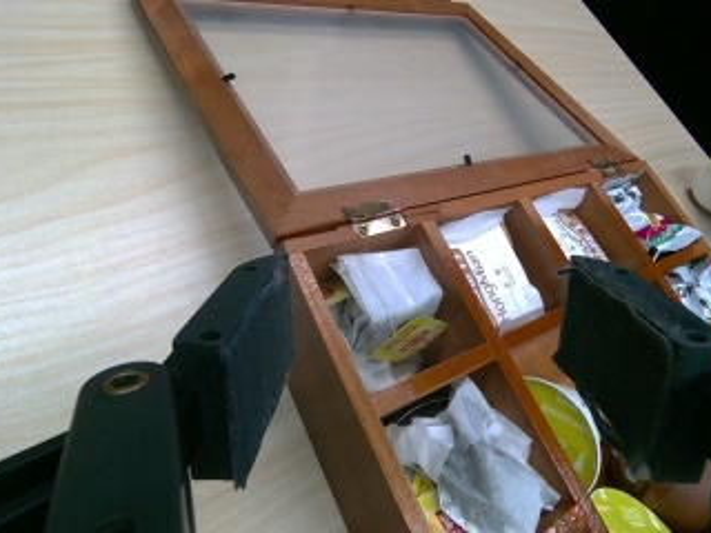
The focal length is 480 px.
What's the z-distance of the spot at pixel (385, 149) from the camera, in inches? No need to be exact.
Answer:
roughly 11 in
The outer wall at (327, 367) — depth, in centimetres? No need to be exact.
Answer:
roughly 16 cm
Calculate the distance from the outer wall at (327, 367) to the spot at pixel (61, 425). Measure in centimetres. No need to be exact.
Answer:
roughly 9 cm
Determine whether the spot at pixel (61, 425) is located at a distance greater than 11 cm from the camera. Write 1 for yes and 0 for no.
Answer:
1
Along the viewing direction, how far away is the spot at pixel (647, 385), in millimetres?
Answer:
roughly 71 mm
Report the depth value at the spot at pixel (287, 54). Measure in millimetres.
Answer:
roughly 301 mm
